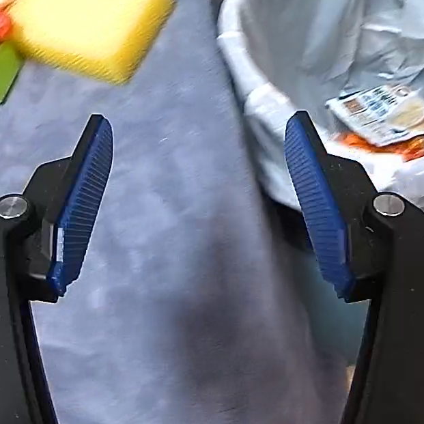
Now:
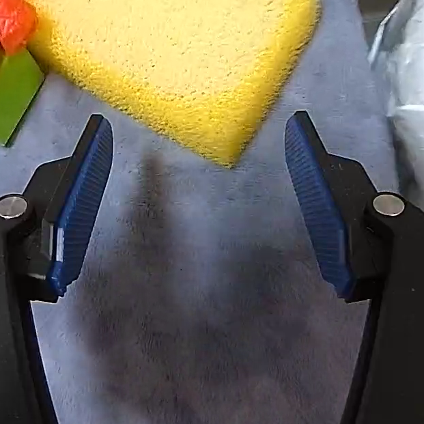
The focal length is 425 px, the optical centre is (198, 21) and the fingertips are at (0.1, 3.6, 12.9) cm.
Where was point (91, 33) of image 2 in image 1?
[44, 26]
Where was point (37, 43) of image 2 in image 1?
[15, 39]
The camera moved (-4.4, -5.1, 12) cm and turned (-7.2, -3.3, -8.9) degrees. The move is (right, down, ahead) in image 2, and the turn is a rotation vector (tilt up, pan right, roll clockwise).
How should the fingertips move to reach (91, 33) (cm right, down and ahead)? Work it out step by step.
Match in image 1: (44, 26)
Lens distortion: small
Without the rotation = (44, 26) rotated by (7.2, 3.3, 8.9) degrees = (75, -49)
Disparity in y = -49 - 33 = -82 px
Pixels from centre = -49 - 21 = -70 px
Depth = (focal length · move down - pixels from centre · move ahead) / disparity = (425 · (-5.1) - (-70) · 12) / (-82) = (-2167.5 - (-840)) / (-82) = -1327.5 / (-82) = 16.2 cm
Right of the camera = (x - centre x) · depth / focal length = (91 - 198) · 16.2 / 425 = -4.1 cm
Down from the camera = (y - centre y) · depth / focal length = (33 - 21) · 16.2 / 425 = 0.5 cm
Offset = (right, down, depth) - fingertips = (-4.1, 0.5, 16.2) - (0.1, 3.6, 12.9) = (-4.2, -3.1, 3.3) cm
Is that point where the fingertips would close? no
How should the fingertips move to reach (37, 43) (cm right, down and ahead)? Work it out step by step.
Match in image 1: (15, 39)
Lens distortion: significant, but it mostly cancels in the depth
Without the rotation = (15, 39) rotated by (7.2, 3.3, 8.9) degrees = (46, -40)
Disparity in y = -40 - 43 = -83 px
Pixels from centre = -40 - 21 = -61 px
Depth = (focal length · move down - pixels from centre · move ahead) / disparity = (425 · (-5.1) - (-61) · 12) / (-83) = (-2167.5 - (-732)) / (-83) = -1435.5 / (-83) = 17.3 cm
Right of the camera ≈ -6.9 cm
Down from the camera ≈ 0.9 cm
Offset = (right, down, depth) - fingertips = (-6.9, 0.9, 17.3) - (0.1, 3.6, 12.9) = (-7.0, -2.7, 4.4) cm
Is that point where the fingertips would close? no
